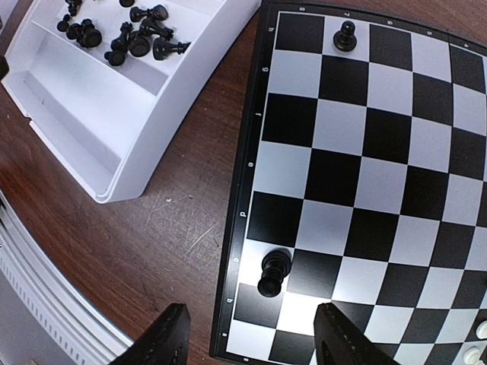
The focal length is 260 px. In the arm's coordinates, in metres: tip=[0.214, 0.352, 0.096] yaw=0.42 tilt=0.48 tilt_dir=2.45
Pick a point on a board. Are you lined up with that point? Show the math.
Board: pixel (361, 175)
Going straight down, the gripper lands at: (264, 289)
Offset right in the picture: about 0.053 m
Offset up in the picture: about 0.058 m
Picture right, in the arm's axes = (cos(yaw), sin(yaw)) = (cos(0.42), sin(0.42)) = (0.913, 0.408)
Picture up, in the arm's axes = (-sin(yaw), cos(yaw)) = (-0.408, 0.913)
Move = offset right * picture right + offset up * picture up = 0.053 * (0.913, 0.408) + 0.058 * (-0.408, 0.913) = (0.025, 0.075) m
Goal = tip + move = (0.214, 0.352) + (0.025, 0.075) = (0.239, 0.427) m
Distance to move = sqrt(0.025^2 + 0.075^2) = 0.079 m
Lined up (within 0.02 m)? 0.079 >= 0.02, so no
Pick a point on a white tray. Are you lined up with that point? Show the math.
White tray: pixel (109, 121)
Going straight down, the gripper lands at: (264, 289)
Offset right in the picture: about -0.144 m
Offset up in the picture: about 0.110 m
Picture right, in the arm's axes = (cos(yaw), sin(yaw)) = (cos(0.42), sin(0.42)) = (0.913, 0.408)
Picture up, in the arm's axes = (-sin(yaw), cos(yaw)) = (-0.408, 0.913)
Move = offset right * picture right + offset up * picture up = -0.144 * (0.913, 0.408) + 0.110 * (-0.408, 0.913) = (-0.176, 0.042) m
Goal = tip + move = (0.214, 0.352) + (-0.176, 0.042) = (0.038, 0.394) m
Distance to move = sqrt((-0.176)^2 + 0.042^2) = 0.181 m
Lined up (within 0.02 m)? 0.181 >= 0.02, so no
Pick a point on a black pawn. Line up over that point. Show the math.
Black pawn: pixel (344, 38)
Going straight down, the gripper lands at: (264, 289)
Offset right in the picture: about 0.050 m
Offset up in the picture: about 0.144 m
Picture right, in the arm's axes = (cos(yaw), sin(yaw)) = (cos(0.42), sin(0.42)) = (0.913, 0.408)
Picture up, in the arm's axes = (-sin(yaw), cos(yaw)) = (-0.408, 0.913)
Move = offset right * picture right + offset up * picture up = 0.050 * (0.913, 0.408) + 0.144 * (-0.408, 0.913) = (-0.013, 0.152) m
Goal = tip + move = (0.214, 0.352) + (-0.013, 0.152) = (0.201, 0.504) m
Distance to move = sqrt((-0.013)^2 + 0.152^2) = 0.153 m
Lined up to begin with (within 0.02 m)? 0.153 >= 0.02, so no
